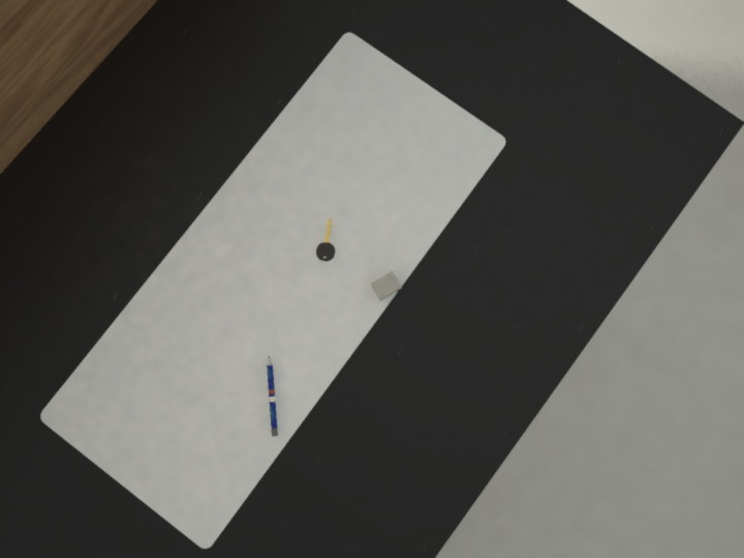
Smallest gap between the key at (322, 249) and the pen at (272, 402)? 143 mm.
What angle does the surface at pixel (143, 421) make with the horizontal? 0 degrees.
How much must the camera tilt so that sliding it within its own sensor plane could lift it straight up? 81 degrees.
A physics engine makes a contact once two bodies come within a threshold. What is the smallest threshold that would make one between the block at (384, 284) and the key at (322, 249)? 63 mm.
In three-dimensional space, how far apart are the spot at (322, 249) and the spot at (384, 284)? 97 mm.
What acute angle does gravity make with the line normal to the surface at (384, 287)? 1 degree.
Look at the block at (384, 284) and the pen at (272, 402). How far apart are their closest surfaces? 162 mm.
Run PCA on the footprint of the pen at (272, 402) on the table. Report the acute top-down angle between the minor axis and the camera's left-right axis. 8 degrees.
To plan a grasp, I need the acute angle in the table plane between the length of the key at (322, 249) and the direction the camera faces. 5 degrees.
